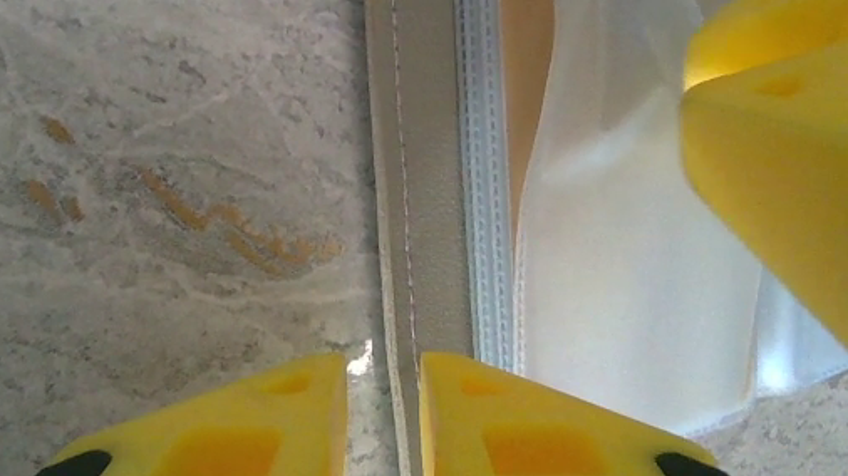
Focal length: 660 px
[request] If a plate must go to the left of both the orange credit card at (x=523, y=56) and the broken orange-brown vein at (x=201, y=222) in the image, which one must it go beside, the orange credit card at (x=523, y=56) or the broken orange-brown vein at (x=201, y=222)?
[reply] the broken orange-brown vein
[request] Suppose you trimmed away the right half of the picture. Would most of the broken orange-brown vein at (x=201, y=222) remain?
[reply] yes
[request] Gripper yanks the cloudy white sleeve at (x=634, y=243) sideways, camera view: which way does it go, left or right?
[reply] left
